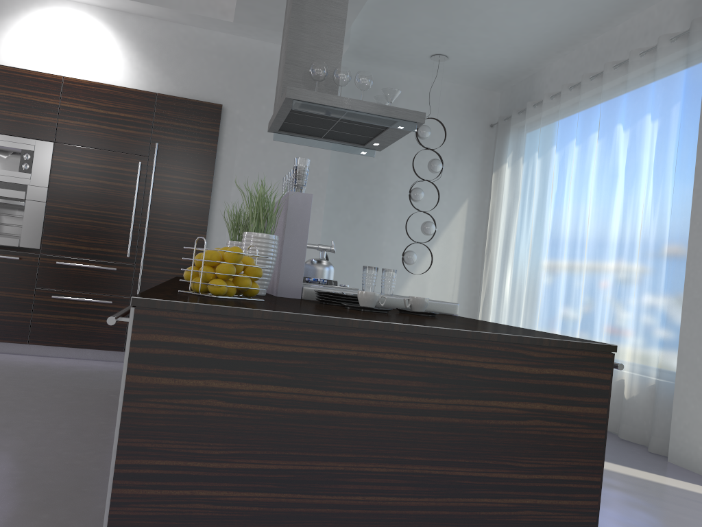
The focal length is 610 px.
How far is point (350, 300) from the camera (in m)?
2.347
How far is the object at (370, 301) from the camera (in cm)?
210.4
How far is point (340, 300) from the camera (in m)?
2.347
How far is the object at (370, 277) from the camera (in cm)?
275.0
